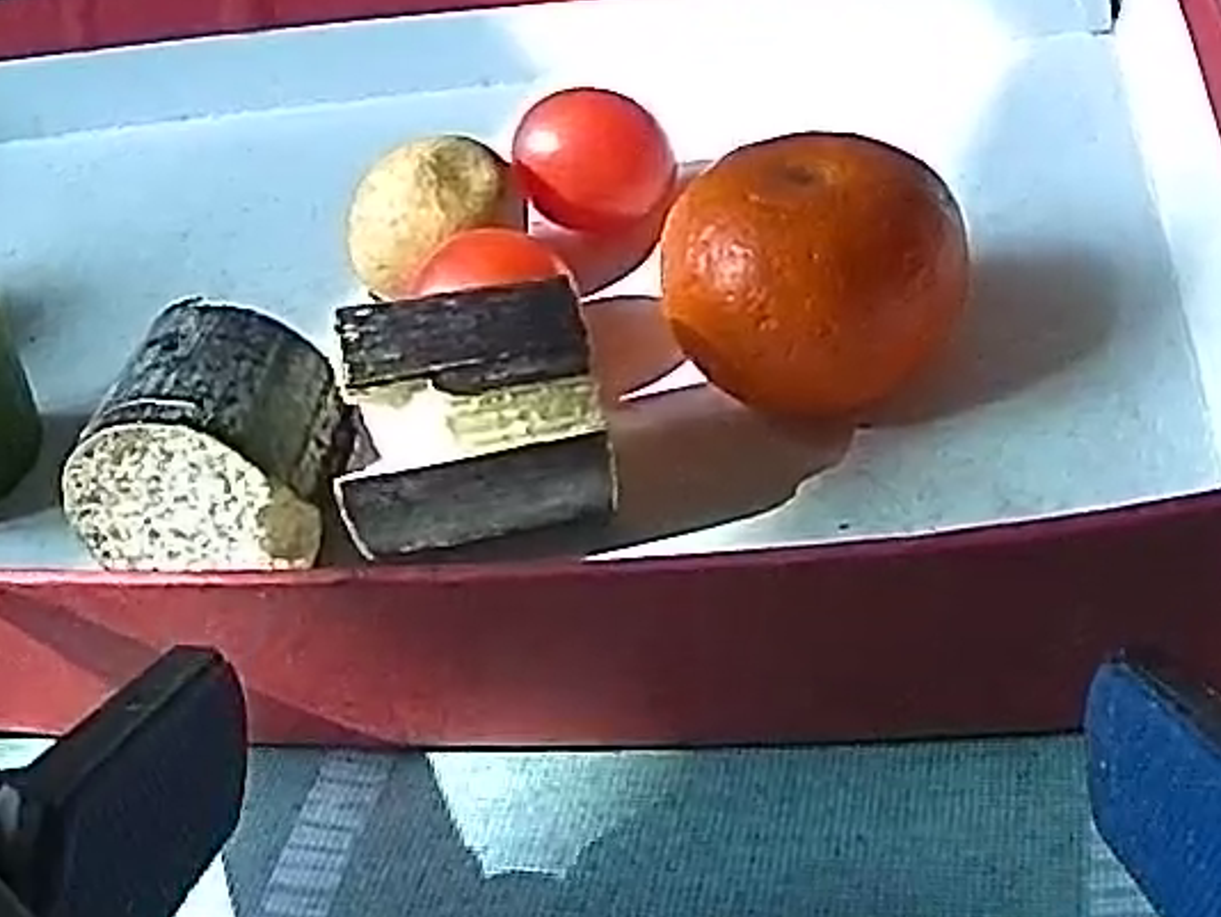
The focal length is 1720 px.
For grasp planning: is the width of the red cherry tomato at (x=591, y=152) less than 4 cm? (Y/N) Y.
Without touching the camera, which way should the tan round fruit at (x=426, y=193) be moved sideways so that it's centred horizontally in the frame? right
